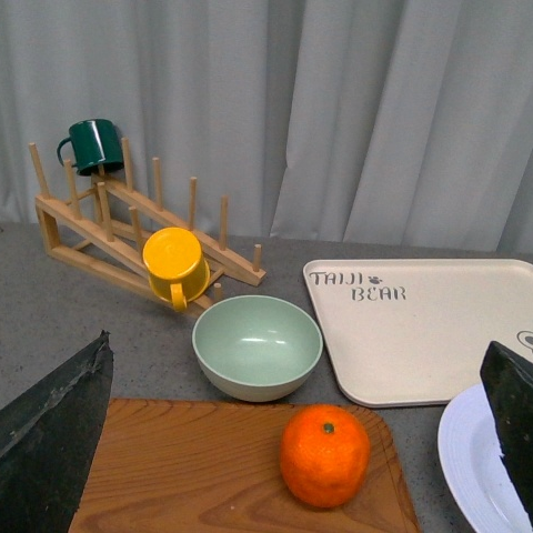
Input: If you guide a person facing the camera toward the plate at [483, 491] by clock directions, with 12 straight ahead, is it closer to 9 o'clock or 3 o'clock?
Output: 9 o'clock
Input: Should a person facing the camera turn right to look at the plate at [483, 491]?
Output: no
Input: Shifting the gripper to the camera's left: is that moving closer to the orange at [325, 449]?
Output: no
